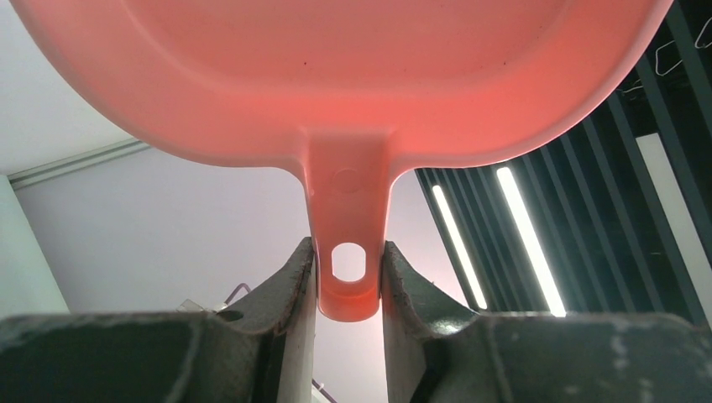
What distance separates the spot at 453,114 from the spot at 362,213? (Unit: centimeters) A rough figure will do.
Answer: 4 cm
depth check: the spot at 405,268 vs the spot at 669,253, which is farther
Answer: The spot at 669,253
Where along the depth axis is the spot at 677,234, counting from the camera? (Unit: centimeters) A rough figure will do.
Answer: 118 cm
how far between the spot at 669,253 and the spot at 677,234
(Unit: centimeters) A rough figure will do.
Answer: 7 cm
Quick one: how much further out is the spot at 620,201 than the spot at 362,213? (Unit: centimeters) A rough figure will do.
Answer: 123 cm
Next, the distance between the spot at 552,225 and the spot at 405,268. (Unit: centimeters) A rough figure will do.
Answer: 179 cm
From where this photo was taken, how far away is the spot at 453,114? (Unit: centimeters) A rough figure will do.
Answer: 11 cm
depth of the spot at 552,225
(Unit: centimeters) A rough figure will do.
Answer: 166 cm
